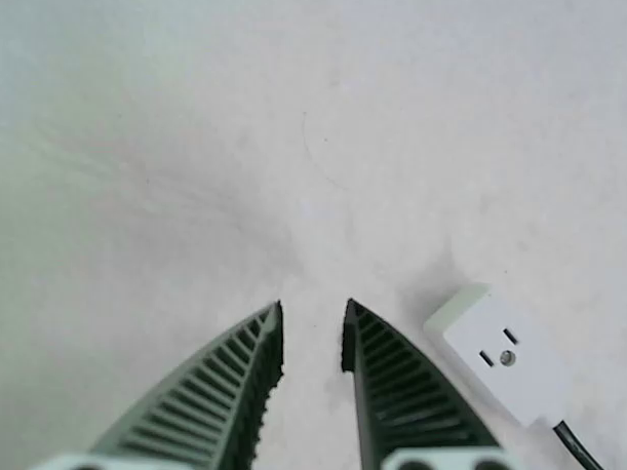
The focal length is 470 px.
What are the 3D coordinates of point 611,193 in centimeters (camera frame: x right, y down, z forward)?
(11.0, -1.5, 17.6)

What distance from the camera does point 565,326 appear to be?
0.577ft

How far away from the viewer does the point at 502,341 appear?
0.157 metres

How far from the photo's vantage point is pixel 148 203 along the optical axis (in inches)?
6.62

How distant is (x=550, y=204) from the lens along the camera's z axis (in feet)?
0.577

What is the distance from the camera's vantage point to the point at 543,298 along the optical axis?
17.6cm

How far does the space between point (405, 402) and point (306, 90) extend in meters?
0.120

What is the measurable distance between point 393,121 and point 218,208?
0.239ft

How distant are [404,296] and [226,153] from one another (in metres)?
0.084

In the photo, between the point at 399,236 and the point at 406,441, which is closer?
the point at 406,441

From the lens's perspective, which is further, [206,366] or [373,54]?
[373,54]

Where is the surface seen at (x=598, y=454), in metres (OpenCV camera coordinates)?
(0.106, 0.081, 0.176)

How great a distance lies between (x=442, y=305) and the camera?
0.574 feet

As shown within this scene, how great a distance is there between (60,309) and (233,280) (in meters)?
0.062

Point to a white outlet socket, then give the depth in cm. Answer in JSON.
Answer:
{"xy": [500, 353], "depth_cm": 15.7}

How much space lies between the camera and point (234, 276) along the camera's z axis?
0.555 feet

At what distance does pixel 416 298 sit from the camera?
0.174 meters
